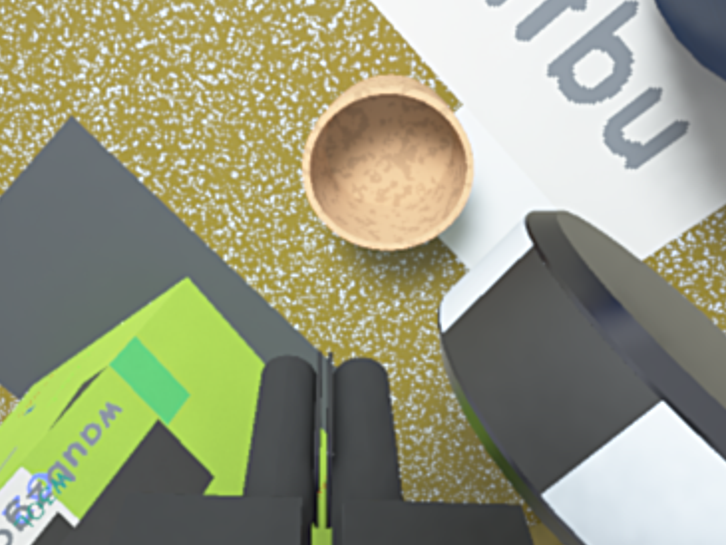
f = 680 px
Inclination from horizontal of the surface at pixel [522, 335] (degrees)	65
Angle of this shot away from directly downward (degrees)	26
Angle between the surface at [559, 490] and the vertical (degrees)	55
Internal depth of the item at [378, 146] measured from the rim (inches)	0.8
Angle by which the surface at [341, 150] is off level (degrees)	0
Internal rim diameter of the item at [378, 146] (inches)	1.3
